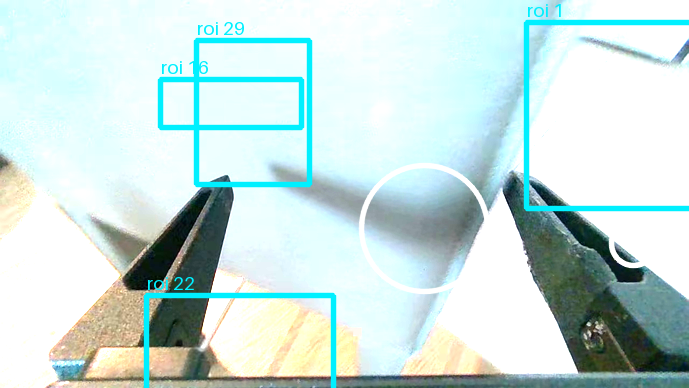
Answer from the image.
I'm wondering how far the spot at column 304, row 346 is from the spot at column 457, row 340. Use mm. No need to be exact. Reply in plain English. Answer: Straight-line distance, the spot at column 457, row 340 to the spot at column 304, row 346: 327 mm.
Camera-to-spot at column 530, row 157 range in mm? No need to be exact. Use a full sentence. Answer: The distance from the camera to the spot at column 530, row 157 is 1131 mm.
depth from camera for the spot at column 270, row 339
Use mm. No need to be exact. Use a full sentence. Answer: The spot at column 270, row 339 sits 732 mm from the camera.
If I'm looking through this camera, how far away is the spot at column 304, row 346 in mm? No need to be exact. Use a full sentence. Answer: The camera is separated from the spot at column 304, row 346 by 725 mm.
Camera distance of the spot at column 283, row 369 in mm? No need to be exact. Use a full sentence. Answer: The estimated depth of the spot at column 283, row 369 from the camera is 698 mm.
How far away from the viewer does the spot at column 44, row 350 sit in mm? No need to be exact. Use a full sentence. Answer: The spot at column 44, row 350 sits 734 mm from the camera.
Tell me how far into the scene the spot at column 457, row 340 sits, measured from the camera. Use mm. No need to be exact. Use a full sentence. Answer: Measured from the camera, the spot at column 457, row 340 is 744 mm away.
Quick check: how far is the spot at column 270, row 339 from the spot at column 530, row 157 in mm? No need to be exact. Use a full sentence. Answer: A string stretched from the spot at column 270, row 339 to the spot at column 530, row 157 would measure 961 mm.
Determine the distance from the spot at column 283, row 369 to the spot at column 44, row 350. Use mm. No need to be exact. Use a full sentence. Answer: The 3D distance between the spot at column 283, row 369 and the spot at column 44, row 350 comes to 520 mm.
